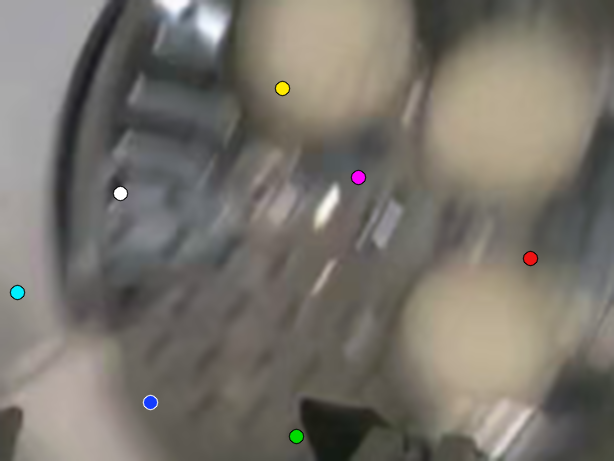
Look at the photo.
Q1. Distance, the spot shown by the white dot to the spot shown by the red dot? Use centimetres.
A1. 19.9 centimeters

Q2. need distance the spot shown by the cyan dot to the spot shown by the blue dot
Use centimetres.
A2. 16.3 centimeters

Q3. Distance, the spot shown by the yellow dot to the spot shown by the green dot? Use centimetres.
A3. 15.9 centimeters

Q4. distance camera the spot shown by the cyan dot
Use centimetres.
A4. 44.0 centimeters

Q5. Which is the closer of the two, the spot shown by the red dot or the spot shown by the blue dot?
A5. the spot shown by the blue dot

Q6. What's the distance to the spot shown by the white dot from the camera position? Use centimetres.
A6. 31.2 centimeters

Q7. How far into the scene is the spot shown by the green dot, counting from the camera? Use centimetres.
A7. 35.5 centimeters

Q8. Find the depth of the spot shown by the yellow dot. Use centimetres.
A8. 31.7 centimeters

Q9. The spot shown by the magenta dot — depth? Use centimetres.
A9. 35.9 centimeters

